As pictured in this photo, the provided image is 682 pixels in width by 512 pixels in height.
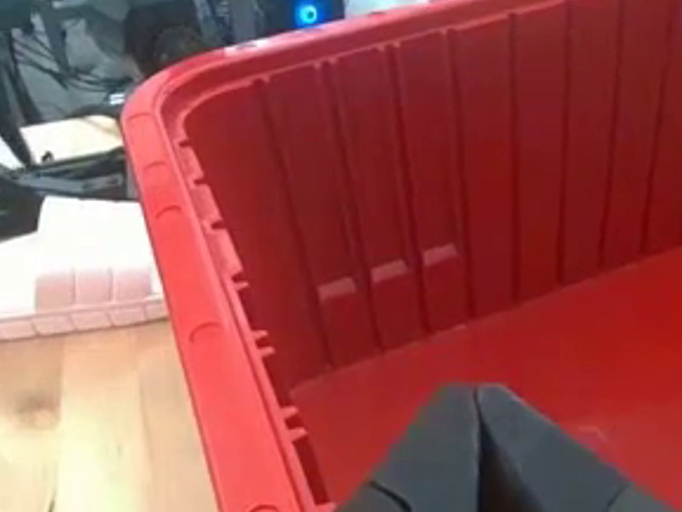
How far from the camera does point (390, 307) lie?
45.1 cm

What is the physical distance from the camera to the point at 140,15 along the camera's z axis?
1.816ft

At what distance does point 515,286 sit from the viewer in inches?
18.60

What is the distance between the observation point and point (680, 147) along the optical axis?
45.5 cm

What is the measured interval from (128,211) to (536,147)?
294 millimetres

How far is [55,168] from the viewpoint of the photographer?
0.664m

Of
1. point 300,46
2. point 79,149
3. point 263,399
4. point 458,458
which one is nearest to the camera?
point 458,458

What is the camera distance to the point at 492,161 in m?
0.417

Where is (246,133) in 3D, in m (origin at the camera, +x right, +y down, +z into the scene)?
(-0.043, -0.056, 0.364)

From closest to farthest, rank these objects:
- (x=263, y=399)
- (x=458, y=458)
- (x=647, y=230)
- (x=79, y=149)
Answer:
(x=458, y=458) → (x=263, y=399) → (x=647, y=230) → (x=79, y=149)

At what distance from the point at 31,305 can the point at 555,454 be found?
0.513 metres

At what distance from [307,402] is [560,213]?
187 millimetres

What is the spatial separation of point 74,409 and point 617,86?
0.369 meters

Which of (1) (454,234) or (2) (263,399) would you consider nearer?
(2) (263,399)

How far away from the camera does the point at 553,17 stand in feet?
1.250

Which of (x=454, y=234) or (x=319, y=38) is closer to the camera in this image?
(x=319, y=38)

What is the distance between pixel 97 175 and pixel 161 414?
262 mm

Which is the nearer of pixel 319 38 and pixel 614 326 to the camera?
pixel 319 38

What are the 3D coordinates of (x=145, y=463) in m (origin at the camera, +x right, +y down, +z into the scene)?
(-0.110, 0.117, 0.437)

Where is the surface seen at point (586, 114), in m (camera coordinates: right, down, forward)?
(0.136, -0.078, 0.418)

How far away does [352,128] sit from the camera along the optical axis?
1.256ft

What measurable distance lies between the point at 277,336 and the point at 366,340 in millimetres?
59

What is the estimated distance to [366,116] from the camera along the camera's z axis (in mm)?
381
